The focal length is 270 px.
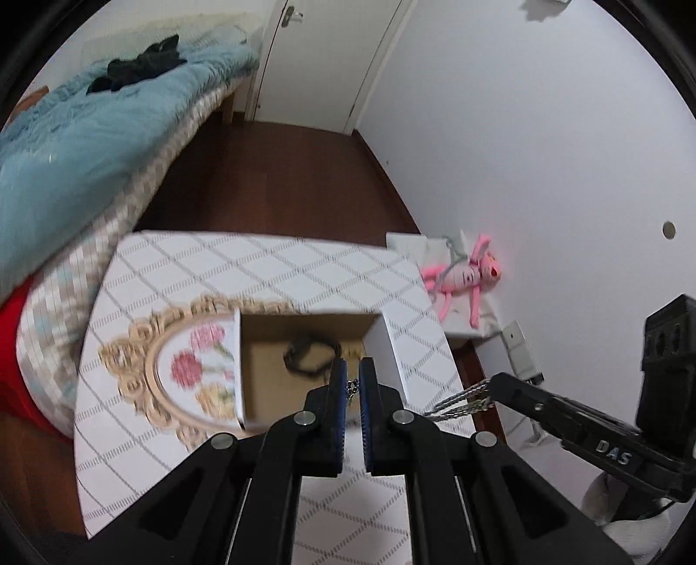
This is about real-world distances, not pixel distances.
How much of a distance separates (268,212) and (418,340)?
3.205 feet

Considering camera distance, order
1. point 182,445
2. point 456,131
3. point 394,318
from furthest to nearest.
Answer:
point 456,131, point 394,318, point 182,445

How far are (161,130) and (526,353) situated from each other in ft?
3.929

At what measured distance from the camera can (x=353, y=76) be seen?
1.553 metres

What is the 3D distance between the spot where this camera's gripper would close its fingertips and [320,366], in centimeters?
21.3

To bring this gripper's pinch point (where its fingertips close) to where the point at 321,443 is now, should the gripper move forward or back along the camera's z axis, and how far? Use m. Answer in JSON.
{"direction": "back", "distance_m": 0.048}

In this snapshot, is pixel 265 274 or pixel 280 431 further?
pixel 265 274

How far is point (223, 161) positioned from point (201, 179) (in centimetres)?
22.5

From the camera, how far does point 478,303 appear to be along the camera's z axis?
2.769 ft

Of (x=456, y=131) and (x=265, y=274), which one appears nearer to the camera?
(x=265, y=274)

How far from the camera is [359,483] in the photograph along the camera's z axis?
0.258 meters

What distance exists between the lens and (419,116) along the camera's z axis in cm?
119.3

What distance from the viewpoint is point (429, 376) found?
0.378 m

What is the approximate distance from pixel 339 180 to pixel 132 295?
140.9 centimetres

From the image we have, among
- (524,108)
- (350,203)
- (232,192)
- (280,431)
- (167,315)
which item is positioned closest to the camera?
(280,431)

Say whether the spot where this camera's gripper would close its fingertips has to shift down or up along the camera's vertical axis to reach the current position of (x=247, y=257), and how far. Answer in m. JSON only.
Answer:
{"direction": "up", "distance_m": 0.094}

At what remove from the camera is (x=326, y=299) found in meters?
0.399

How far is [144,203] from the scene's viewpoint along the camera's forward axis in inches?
16.90

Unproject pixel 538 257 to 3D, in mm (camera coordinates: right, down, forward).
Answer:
(591, -118, 681)

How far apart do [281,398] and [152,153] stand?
583 mm

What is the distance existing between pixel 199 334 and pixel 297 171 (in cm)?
135.1

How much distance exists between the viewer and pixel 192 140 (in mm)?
1306

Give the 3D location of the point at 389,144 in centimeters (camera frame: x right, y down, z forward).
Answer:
(25.6, -97.3, 151.7)

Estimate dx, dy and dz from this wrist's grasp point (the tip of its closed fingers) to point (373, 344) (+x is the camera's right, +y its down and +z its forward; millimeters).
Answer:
(31, 30, 213)

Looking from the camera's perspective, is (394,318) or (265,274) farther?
(394,318)

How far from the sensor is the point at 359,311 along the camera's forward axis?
31.7 centimetres

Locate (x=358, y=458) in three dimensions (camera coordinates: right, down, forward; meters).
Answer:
(0.010, 0.195, 0.277)
